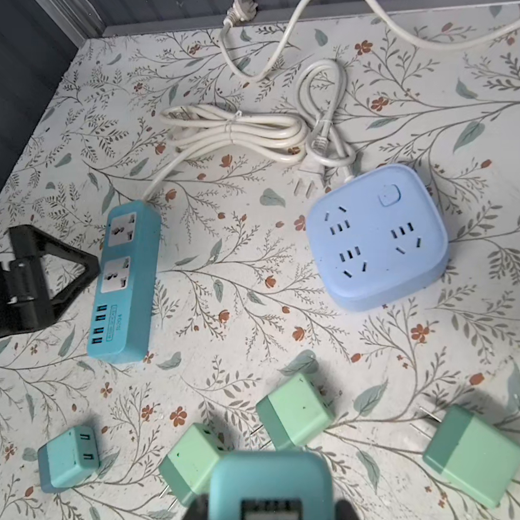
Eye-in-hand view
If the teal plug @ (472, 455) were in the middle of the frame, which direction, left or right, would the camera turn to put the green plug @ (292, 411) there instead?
left
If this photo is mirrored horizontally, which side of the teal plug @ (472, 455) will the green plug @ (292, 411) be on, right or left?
right
